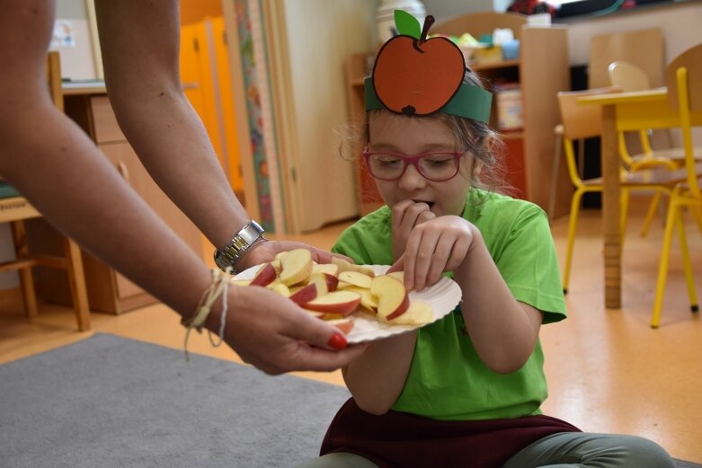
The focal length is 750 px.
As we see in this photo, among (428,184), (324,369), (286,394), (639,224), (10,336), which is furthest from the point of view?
(639,224)

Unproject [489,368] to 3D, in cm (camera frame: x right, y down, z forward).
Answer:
(19, 18, 102)

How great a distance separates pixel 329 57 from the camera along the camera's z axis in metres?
4.35

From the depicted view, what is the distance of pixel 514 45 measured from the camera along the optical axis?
3854mm

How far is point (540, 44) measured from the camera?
3893 millimetres

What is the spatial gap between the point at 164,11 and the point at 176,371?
52.3 inches

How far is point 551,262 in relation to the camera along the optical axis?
1.04 metres

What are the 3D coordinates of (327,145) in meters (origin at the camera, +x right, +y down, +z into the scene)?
(-0.14, -0.51, 4.37)

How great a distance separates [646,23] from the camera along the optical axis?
155 inches

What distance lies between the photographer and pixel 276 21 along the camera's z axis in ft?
13.4

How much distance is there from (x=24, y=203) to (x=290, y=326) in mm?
2022

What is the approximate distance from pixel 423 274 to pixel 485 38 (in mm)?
3422

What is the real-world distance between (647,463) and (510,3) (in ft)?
12.9

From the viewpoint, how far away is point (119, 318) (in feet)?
9.28

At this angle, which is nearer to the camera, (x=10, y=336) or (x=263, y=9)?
(x=10, y=336)

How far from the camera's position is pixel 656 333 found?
6.89 ft

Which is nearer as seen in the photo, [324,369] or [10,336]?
[324,369]

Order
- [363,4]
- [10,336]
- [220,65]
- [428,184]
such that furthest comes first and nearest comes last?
[220,65]
[363,4]
[10,336]
[428,184]

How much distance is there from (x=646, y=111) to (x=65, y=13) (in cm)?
258

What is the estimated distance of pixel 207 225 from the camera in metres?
1.05

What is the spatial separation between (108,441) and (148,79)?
100 cm

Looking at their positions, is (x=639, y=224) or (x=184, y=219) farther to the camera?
(x=639, y=224)

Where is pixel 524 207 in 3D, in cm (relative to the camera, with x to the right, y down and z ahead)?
(25, -4, 109)
